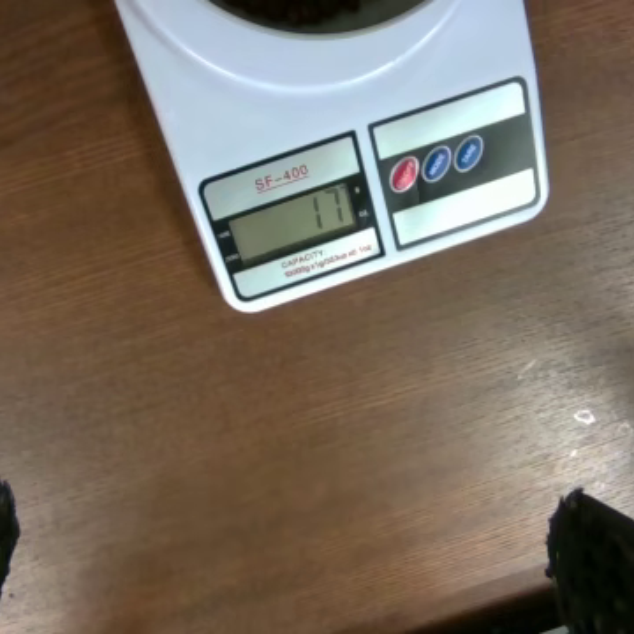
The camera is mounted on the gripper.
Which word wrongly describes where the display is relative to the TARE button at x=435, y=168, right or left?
right

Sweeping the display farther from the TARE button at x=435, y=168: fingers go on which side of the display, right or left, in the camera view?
right

